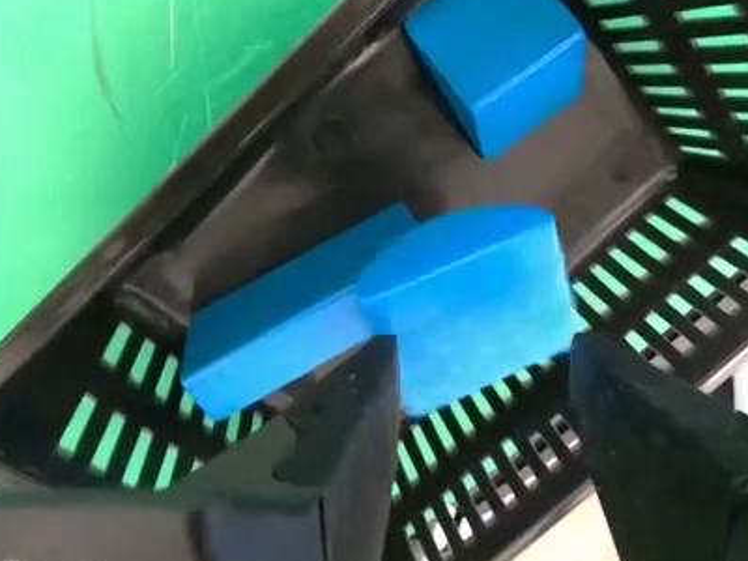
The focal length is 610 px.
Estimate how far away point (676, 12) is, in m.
0.121
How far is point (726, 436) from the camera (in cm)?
6.6
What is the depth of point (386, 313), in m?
0.110
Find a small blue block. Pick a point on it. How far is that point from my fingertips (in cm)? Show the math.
Where the fingertips would meet: at (481, 362), depth ≈ 11.0 cm
Small blue block: at (498, 38), depth ≈ 12.8 cm
Forward = object depth - fingertip depth = 12.8 - 11.0 = 1.8 cm
Right of the fingertips ≈ 0.5 cm
Down from the fingertips ≈ -6.5 cm
Distance = sqrt(forward^2 + right^2 + down^2) = sqrt(1.8^2 + 0.5^2 + (-6.5)^2) = 6.8 cm
